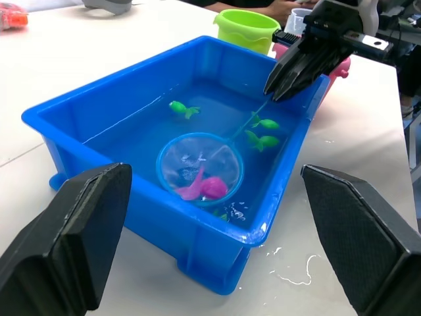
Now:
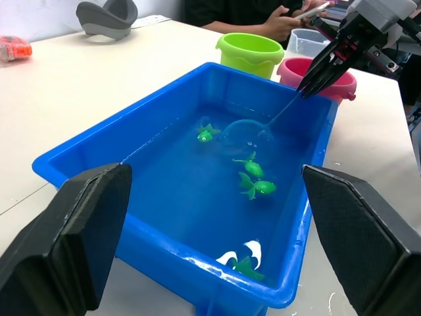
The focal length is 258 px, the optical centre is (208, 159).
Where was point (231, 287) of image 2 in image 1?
[206, 229]
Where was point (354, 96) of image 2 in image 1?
[347, 74]
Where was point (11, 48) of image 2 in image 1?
[6, 16]
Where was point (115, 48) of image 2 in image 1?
[114, 22]
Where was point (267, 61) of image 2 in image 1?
[263, 38]
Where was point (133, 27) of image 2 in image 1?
[133, 4]
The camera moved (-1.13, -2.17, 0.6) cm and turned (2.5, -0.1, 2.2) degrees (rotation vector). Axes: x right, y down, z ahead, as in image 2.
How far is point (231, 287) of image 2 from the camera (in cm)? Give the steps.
Same point in image 1: (206, 229)
Lens distortion: small
Corrected for the turn = (206, 229) rotated by (-2.5, 0.1, -2.2) degrees = (209, 241)
Shift in y = 241 - 287 = -46 px
Pixels from centre = 241 - 159 = 82 px
Depth = (focal length * move down - pixels from centre * move ahead) / shift = (258 * (-2.17) - 82 * 0.6) / (-46) = (-559.86 - 49.2) / (-46) = -609.06 / (-46) = 13.2 cm
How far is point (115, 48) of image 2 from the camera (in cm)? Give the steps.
Same point in image 1: (114, 22)
Lens distortion: small
Corrected for the turn = (114, 22) rotated by (-2.5, 0.1, -2.2) degrees = (112, 40)
Shift in y = 40 - 48 = -8 px, too small to triangulate
Depth ≈ 61.3 cm
